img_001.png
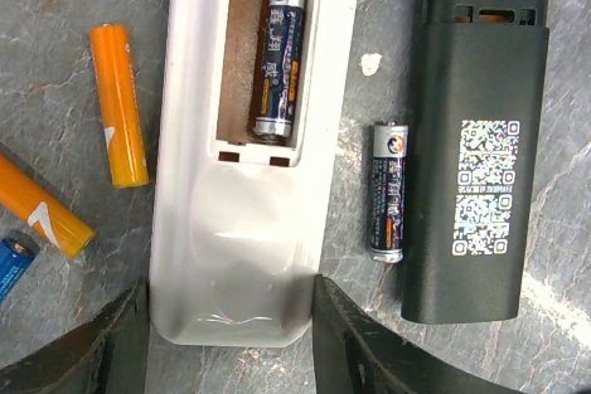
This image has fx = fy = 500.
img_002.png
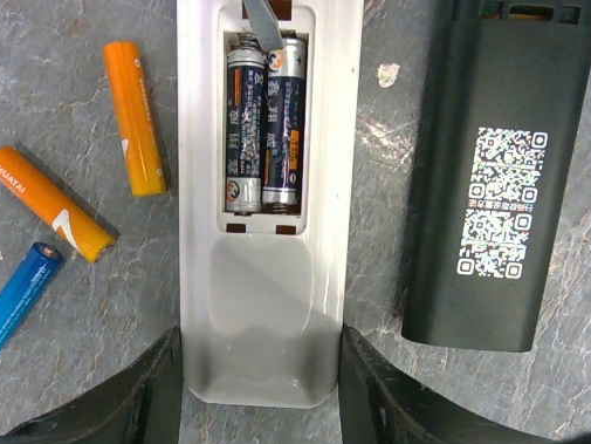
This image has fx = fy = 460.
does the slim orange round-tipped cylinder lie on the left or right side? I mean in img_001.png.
left
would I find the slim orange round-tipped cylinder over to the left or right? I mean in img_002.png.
left
